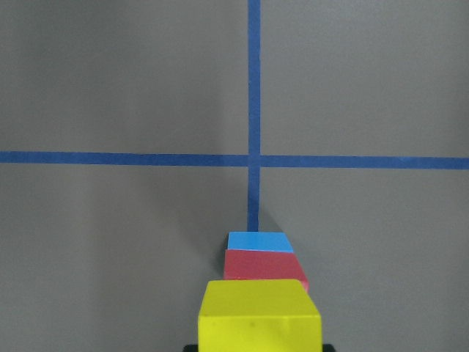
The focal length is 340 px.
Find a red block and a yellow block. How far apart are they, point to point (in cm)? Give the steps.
Red block: at (243, 264), depth: about 22.2 cm
Yellow block: at (246, 315), depth: about 13.8 cm
Difference in the image plane: about 0.1 cm
Depth difference = 22.2 - 13.8 = 8.4 cm
Distance = sqrt(difference in the image plane^2 + depth difference^2) = sqrt(0.1^2 + 8.4^2) = 8.4 cm
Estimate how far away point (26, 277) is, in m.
0.302
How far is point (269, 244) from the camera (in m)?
0.261
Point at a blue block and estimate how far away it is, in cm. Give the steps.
Position in the image: (243, 241)
Edge pixels: (229, 239), (289, 242)
Span in pixels = sqrt((289 - 229)^2 + (242 - 239)^2) = 60 px
Physical span: about 4.7 cm
Depth = focal length * physical span / span in pixels = 340 * 4.7 / 60 = 26.6 cm
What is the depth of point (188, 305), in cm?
30.3
